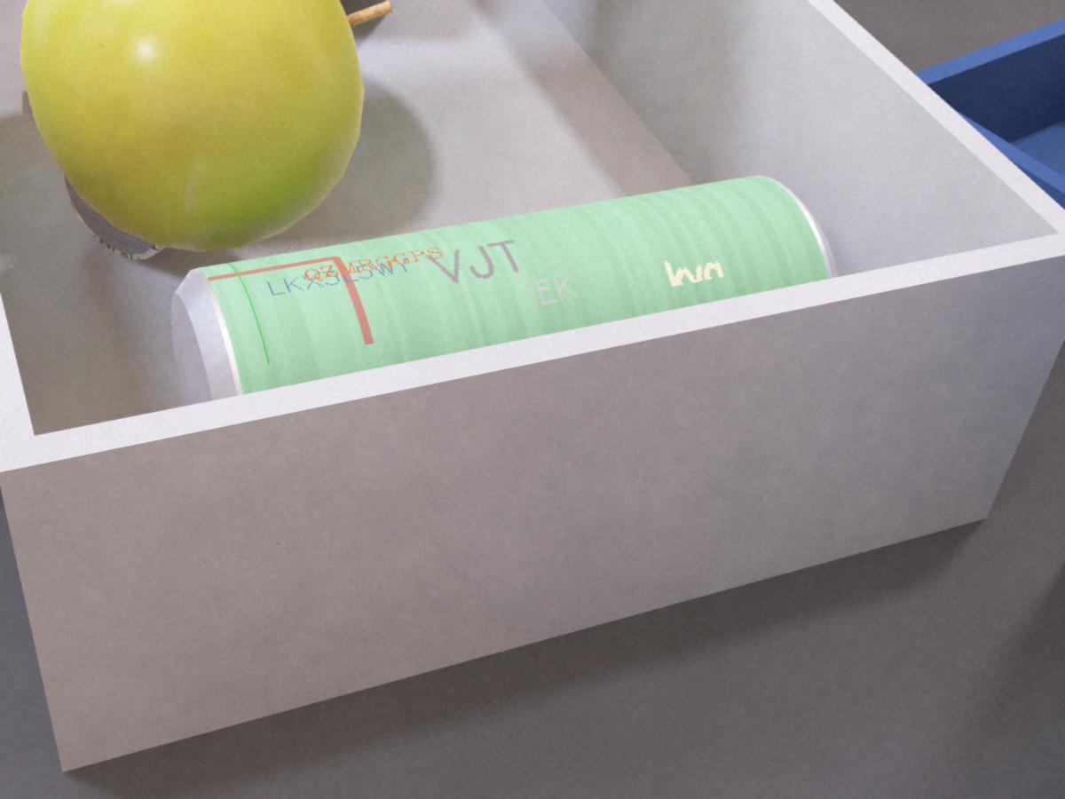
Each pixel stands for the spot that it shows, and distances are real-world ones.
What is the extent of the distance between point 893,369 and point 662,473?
0.048 metres

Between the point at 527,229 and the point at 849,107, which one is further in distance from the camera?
the point at 849,107

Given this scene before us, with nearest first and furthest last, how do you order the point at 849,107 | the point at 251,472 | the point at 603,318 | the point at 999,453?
the point at 251,472
the point at 603,318
the point at 999,453
the point at 849,107

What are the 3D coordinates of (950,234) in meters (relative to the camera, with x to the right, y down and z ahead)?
(0.088, -0.035, 0.309)

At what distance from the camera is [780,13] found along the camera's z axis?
352 mm

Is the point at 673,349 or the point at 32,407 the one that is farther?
the point at 32,407

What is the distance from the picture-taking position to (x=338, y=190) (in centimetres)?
39.2

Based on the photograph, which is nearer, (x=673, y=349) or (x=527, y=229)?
(x=673, y=349)

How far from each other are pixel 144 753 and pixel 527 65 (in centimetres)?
25.9

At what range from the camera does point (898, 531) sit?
0.315m

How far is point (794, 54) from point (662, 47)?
0.225 ft

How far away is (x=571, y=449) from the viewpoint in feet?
0.834

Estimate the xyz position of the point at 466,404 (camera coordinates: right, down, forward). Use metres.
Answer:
(-0.011, 0.001, 0.236)

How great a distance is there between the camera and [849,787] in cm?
27.1

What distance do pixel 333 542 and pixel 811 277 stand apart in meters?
0.120

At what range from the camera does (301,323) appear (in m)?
0.270

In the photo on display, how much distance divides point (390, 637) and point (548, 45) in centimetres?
24.8

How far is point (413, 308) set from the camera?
10.92 inches

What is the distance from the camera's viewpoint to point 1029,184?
11.42 inches

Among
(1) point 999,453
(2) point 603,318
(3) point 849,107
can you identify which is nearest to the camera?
(2) point 603,318

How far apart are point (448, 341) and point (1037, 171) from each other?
17.3 cm

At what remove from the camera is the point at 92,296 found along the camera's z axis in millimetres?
350

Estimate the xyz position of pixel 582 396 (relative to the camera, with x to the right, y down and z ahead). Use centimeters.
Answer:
(0.8, -0.1, 24.6)
